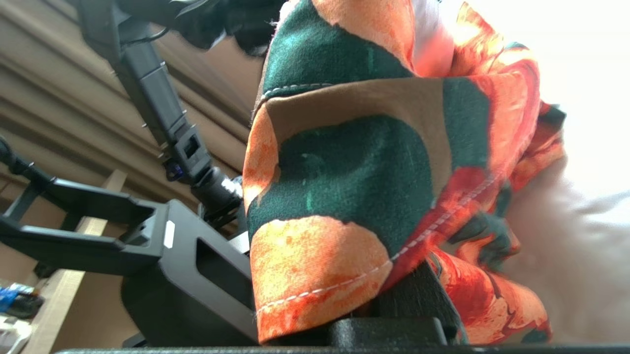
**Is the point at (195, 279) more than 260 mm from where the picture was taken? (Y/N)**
Y

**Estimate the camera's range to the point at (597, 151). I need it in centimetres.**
about 32.4 cm

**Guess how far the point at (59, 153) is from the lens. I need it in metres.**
about 1.578 m

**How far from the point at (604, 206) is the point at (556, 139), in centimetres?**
about 9.1 cm

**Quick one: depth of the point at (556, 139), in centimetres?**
about 35.3 cm

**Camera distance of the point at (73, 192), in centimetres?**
about 33.7 cm

